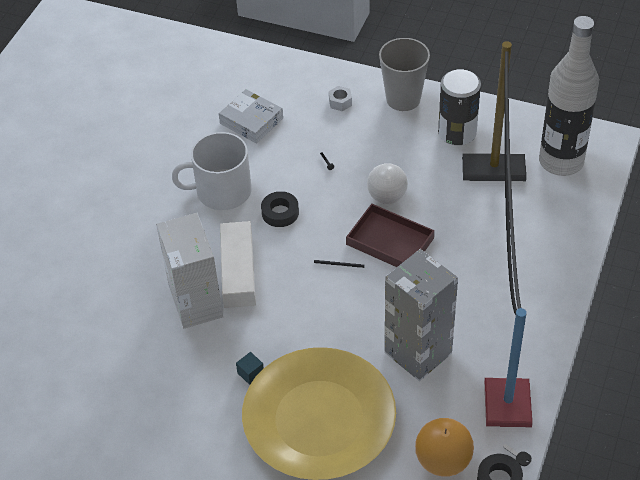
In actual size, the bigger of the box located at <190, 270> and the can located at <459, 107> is the box.
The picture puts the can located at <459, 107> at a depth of 2.1 m.
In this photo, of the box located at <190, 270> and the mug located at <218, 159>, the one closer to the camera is the box.
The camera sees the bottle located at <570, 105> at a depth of 2.0 m.
